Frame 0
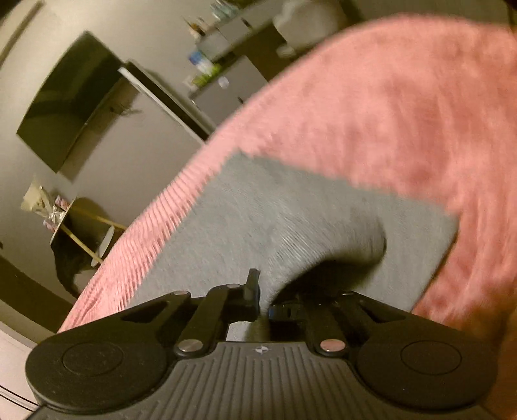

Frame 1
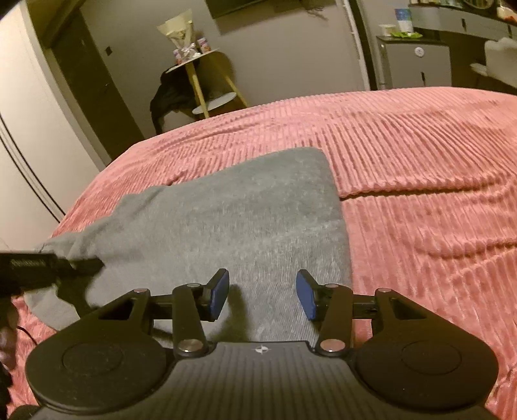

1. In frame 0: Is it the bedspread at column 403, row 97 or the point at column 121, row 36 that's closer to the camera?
bedspread at column 403, row 97
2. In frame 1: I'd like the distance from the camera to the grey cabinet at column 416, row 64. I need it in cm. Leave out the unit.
93.9
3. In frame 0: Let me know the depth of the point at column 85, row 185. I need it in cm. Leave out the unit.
160.5
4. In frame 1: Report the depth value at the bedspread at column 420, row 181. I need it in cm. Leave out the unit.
24.0
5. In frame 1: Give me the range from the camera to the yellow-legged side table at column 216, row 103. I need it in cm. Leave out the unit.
179.1
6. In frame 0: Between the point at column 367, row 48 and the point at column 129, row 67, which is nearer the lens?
point at column 367, row 48
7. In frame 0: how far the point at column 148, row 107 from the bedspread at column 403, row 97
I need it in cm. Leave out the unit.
178.7
